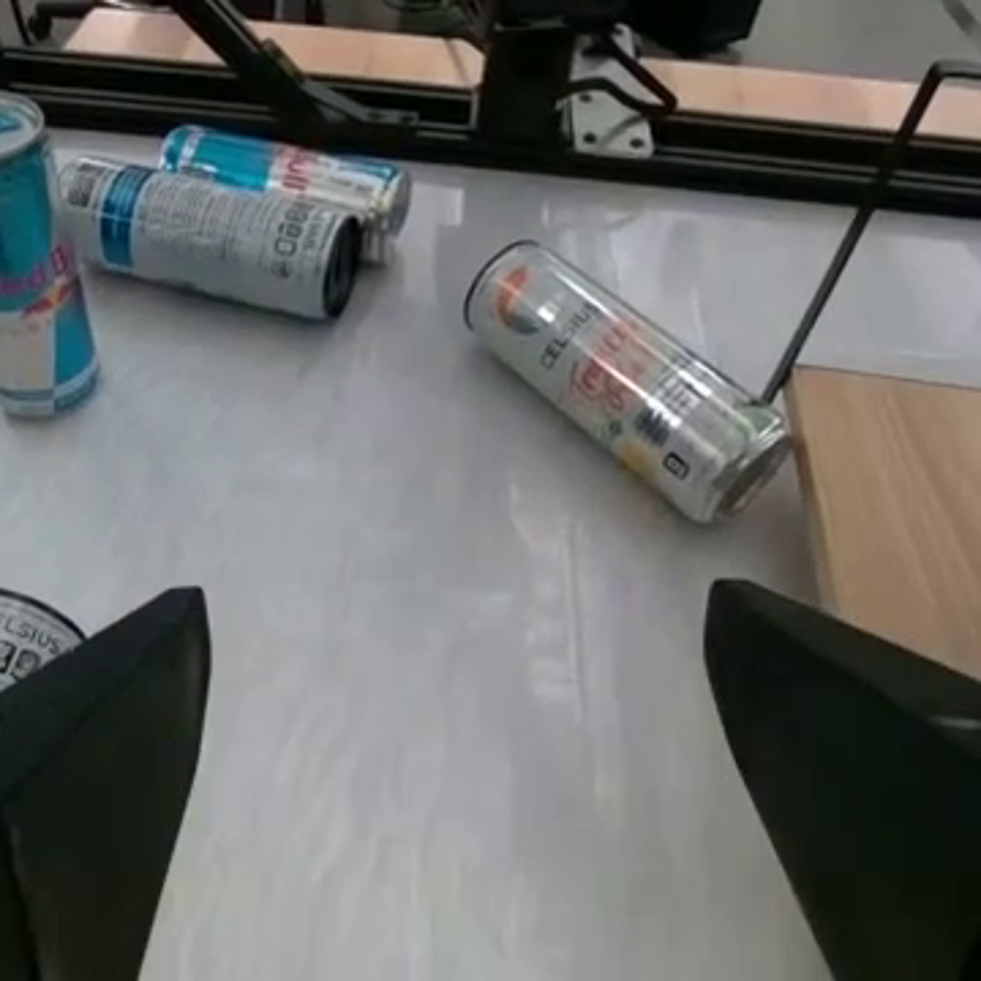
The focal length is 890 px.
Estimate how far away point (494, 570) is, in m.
0.373
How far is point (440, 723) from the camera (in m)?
0.327
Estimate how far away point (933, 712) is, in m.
0.071
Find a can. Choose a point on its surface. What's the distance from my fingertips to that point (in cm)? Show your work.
Where the fingertips would meet: pixel (457, 634), depth ≈ 10.9 cm
Can: pixel (252, 246), depth ≈ 43.5 cm
Forward = object depth - fingertip depth = 43.5 - 10.9 = 32.6 cm
Right of the fingertips ≈ -7.0 cm
Down from the fingertips ≈ -13.5 cm
Distance = sqrt(forward^2 + right^2 + down^2) = sqrt(32.6^2 + (-7.0)^2 + (-13.5)^2) = 36.0 cm
